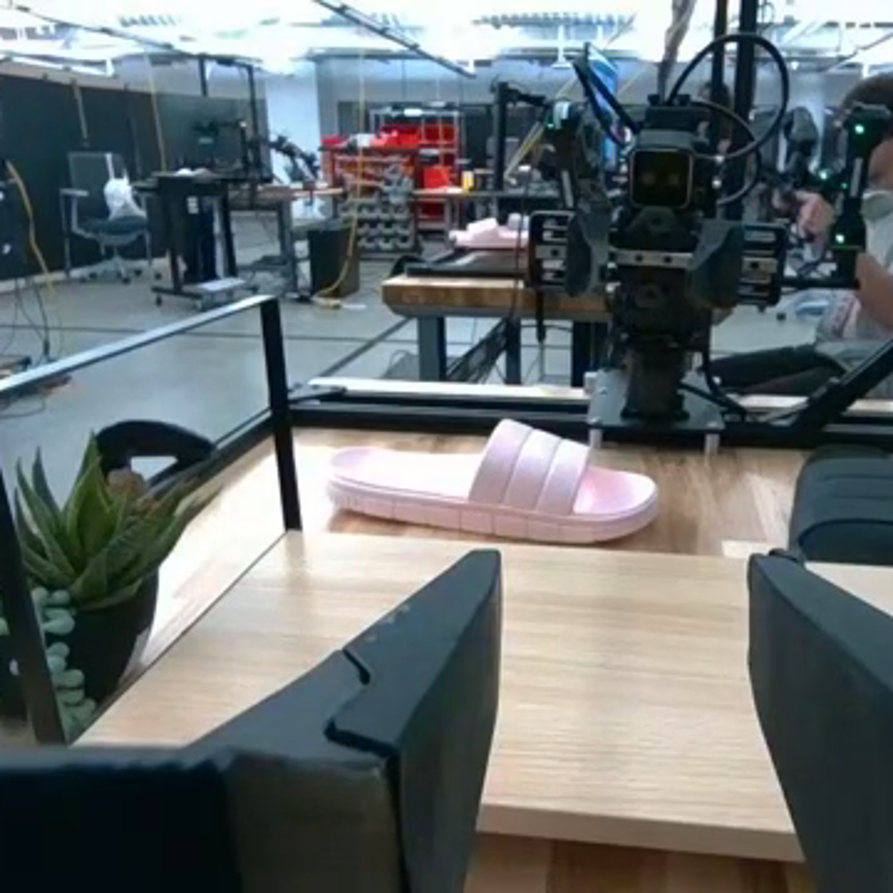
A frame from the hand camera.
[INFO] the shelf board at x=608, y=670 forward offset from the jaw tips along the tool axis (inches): 7.8
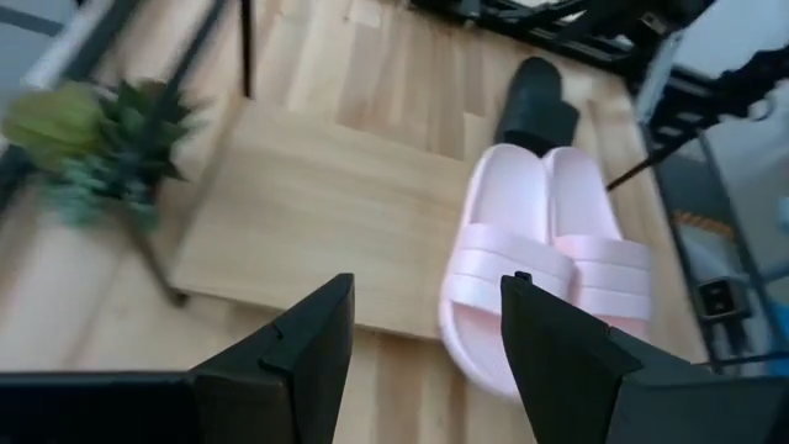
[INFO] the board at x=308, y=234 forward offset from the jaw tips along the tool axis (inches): 9.0
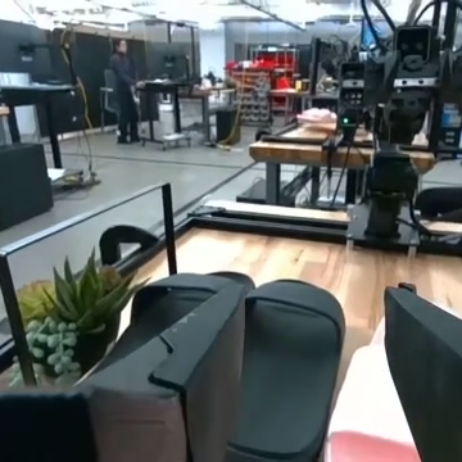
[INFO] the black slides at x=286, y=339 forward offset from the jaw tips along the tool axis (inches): 8.5
